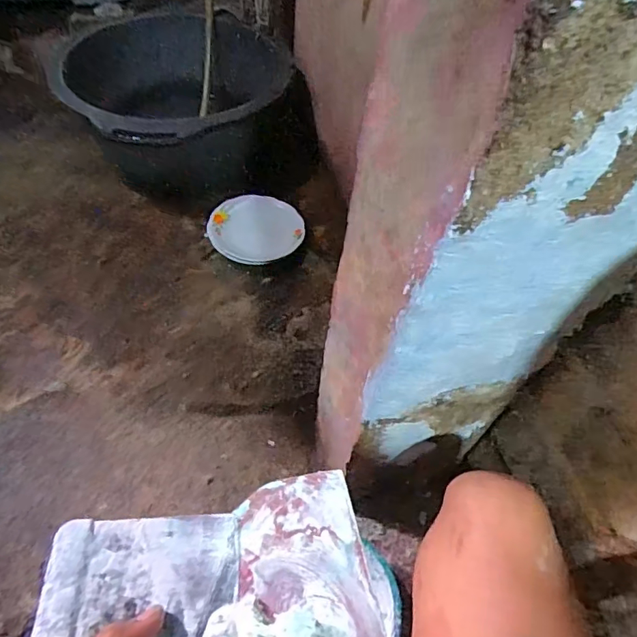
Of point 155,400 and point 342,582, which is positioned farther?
point 155,400

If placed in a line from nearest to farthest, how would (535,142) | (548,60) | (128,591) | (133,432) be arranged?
(548,60)
(535,142)
(128,591)
(133,432)

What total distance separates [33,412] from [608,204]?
849 millimetres

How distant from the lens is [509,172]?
0.256 m

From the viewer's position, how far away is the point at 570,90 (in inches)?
8.73

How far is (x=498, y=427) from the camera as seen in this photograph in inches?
24.78

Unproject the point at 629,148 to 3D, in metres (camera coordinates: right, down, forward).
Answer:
(0.164, -0.090, 0.264)

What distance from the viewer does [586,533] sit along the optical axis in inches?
20.02

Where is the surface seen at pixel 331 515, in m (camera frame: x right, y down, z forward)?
(0.008, 0.124, 0.314)

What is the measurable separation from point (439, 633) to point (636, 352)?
28.2 centimetres

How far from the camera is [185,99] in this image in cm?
110.7

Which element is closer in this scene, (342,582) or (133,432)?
(342,582)

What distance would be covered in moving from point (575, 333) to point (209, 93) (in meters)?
0.986

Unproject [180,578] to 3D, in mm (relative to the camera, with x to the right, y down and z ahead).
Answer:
(-79, 148, 285)

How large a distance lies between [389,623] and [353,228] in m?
0.499

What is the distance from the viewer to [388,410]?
1.668ft

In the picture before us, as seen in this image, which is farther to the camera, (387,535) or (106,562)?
(387,535)

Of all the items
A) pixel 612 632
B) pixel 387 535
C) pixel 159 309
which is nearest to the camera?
pixel 612 632

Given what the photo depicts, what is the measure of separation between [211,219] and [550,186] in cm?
93.8

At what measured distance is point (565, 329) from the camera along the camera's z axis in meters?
0.460

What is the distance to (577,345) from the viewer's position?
462mm

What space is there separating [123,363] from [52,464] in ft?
0.688

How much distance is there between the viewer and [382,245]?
15.12 inches
